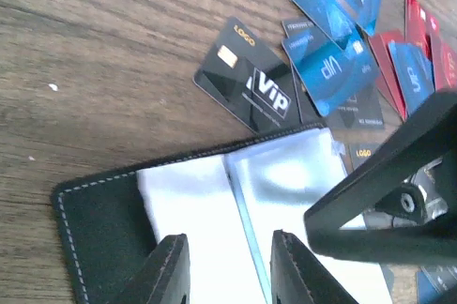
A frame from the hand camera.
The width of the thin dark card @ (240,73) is 6.7 centimeters.
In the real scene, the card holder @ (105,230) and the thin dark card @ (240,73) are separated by 10.7 centimeters, point to point.
